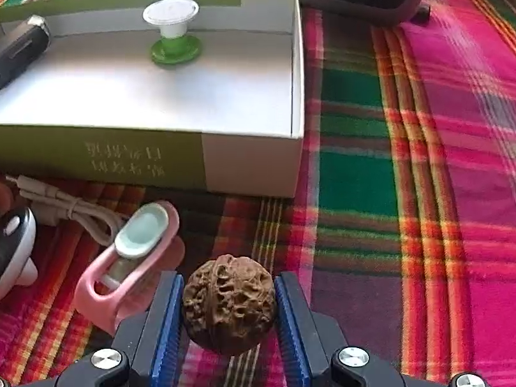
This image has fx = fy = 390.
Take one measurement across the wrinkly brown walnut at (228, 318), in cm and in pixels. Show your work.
Physical size ≈ 3.0 cm
Opposite edges: (228, 254), (228, 356)
Size in the image = 356 - 254 = 102 px
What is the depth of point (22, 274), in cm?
13.7
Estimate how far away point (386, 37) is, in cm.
25.9
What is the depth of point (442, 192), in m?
0.166
